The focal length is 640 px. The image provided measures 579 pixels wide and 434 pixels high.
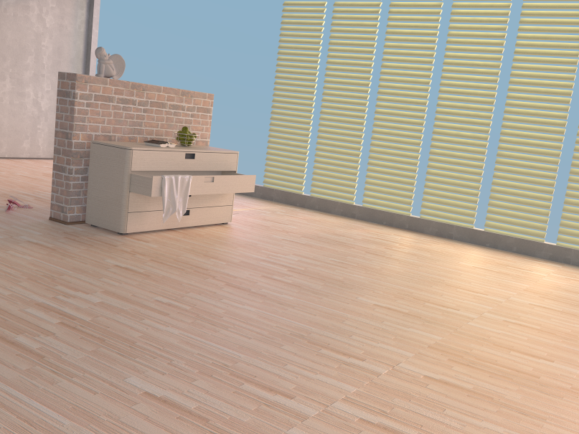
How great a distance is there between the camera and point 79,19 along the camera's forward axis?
8.53 meters

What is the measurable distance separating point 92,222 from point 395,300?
7.44ft

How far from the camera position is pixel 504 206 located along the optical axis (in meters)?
5.68

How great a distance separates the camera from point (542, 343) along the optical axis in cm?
310

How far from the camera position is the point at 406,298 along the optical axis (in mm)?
3653

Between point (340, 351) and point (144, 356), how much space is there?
81 cm

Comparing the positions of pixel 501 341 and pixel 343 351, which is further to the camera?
pixel 501 341

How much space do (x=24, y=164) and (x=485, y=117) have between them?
5.32 m

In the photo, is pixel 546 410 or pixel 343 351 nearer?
pixel 546 410

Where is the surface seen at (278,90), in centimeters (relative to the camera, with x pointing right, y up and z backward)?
(-12, 139, -698)

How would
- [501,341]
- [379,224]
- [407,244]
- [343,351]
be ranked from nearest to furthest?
[343,351] → [501,341] → [407,244] → [379,224]

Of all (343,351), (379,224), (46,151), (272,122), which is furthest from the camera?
(46,151)

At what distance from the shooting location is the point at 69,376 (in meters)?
2.14

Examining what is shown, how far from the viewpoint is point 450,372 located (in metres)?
2.57

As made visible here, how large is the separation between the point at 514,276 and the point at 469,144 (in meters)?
1.64

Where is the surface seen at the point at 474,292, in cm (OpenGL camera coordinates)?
(117, -48, -398)

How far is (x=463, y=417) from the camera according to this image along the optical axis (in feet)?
7.12

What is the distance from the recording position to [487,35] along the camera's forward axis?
5.67 metres

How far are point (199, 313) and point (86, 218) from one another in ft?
6.56

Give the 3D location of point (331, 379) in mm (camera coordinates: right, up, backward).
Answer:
(158, -608, -2367)

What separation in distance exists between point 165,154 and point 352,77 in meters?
2.61

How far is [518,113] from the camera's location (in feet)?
18.2

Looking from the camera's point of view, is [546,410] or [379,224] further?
[379,224]
